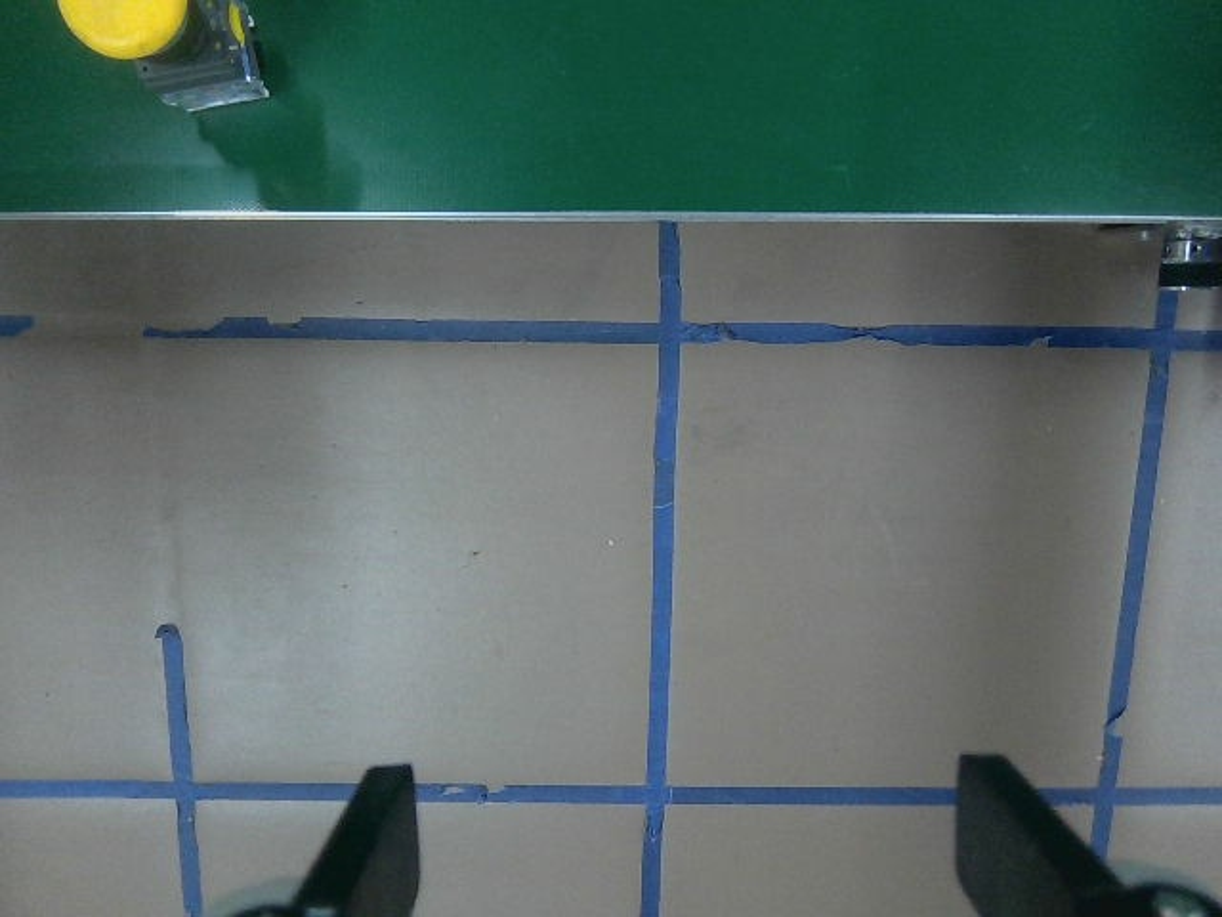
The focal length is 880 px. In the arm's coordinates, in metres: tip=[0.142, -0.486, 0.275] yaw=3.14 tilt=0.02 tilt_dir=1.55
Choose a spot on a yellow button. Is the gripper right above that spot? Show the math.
Yellow button: at (125, 29)
Where the gripper would land: (641, 513)
Gap right in the image ~ -0.167 m
Gap up in the image ~ 0.185 m
Image right, in the arm's axes = (cos(yaw), sin(yaw)) = (cos(3.14), sin(3.14)) = (-1.000, 0.002)
Image up, in the arm's axes = (-sin(yaw), cos(yaw)) = (-0.002, -1.000)
Move = gap right * image right + gap up * image up = -0.167 * (-1.000, 0.002) + 0.185 * (-0.002, -1.000) = (0.167, -0.185) m
New position = tip + move = (0.142, -0.486) + (0.167, -0.185) = (0.309, -0.671) m
Length of the move = sqrt(0.167**2 + (-0.185)**2) = 0.249 m
Lined up (within 0.02 m)? 0.249 >= 0.02, so no
